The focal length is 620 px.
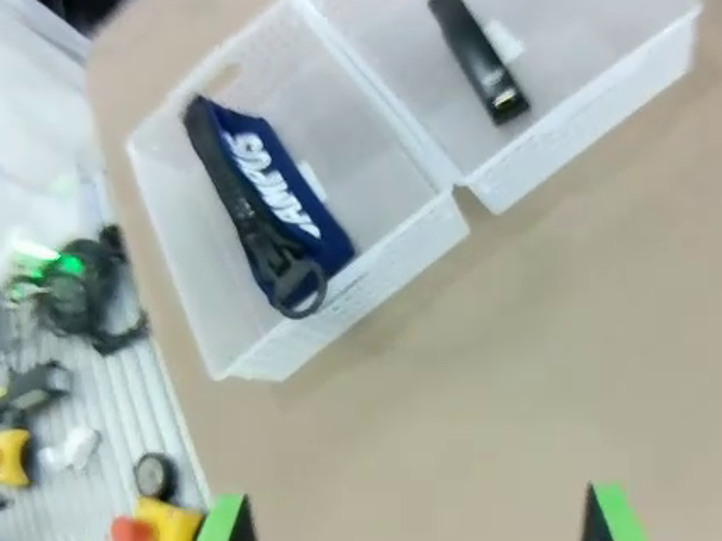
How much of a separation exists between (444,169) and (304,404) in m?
0.207

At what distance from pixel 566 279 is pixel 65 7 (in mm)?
2660

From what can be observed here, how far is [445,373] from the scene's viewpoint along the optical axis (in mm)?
419

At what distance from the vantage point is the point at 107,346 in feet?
2.610

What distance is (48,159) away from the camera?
1782 mm

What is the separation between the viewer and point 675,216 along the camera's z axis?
37.7 cm

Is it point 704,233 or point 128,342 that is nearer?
point 704,233

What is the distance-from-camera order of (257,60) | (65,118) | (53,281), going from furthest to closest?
(65,118) → (53,281) → (257,60)

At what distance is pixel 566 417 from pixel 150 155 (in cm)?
44.8

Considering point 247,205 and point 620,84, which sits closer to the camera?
point 620,84

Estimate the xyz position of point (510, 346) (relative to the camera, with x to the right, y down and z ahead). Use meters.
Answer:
(0.100, 0.050, 0.404)

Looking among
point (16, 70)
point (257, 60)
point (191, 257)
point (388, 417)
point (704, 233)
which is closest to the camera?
point (704, 233)

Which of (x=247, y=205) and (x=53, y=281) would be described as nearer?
(x=247, y=205)

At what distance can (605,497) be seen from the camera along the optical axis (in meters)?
0.116

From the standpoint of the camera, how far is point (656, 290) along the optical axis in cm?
36.8

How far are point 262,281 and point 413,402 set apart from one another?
13.6cm

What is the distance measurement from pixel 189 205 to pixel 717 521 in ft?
1.682

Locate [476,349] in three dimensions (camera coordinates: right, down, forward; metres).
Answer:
(0.079, 0.054, 0.414)

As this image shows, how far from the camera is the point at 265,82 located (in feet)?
1.925

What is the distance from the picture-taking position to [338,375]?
18.09 inches

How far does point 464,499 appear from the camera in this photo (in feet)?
1.249

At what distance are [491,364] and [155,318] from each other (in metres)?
0.339

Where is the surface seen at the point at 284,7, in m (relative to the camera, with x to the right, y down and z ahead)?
(-0.073, -0.244, 0.537)
